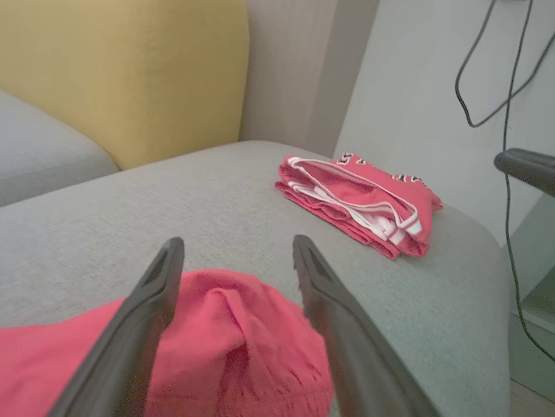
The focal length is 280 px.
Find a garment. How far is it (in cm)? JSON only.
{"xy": [378, 204], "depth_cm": 31.8}
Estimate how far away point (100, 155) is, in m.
0.57
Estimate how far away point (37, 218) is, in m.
0.28
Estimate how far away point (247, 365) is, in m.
0.13
